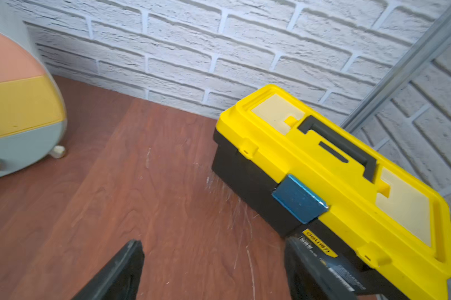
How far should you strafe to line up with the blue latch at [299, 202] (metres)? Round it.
0.13 metres right or so.

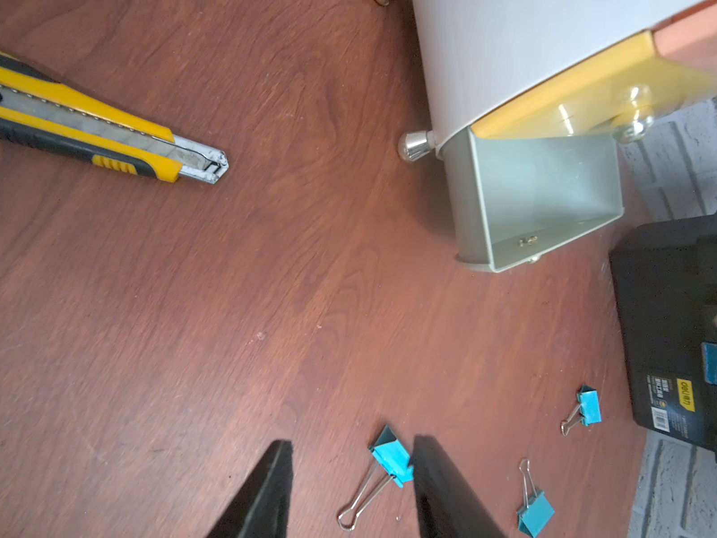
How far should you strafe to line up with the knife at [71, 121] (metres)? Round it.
0.14 metres left or so.

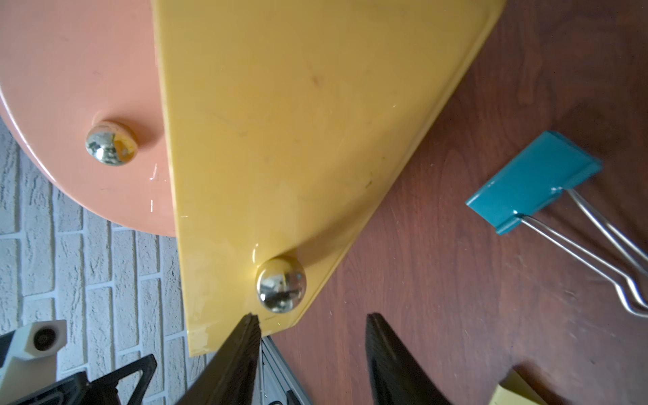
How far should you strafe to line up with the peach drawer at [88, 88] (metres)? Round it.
0.13 metres left or so.

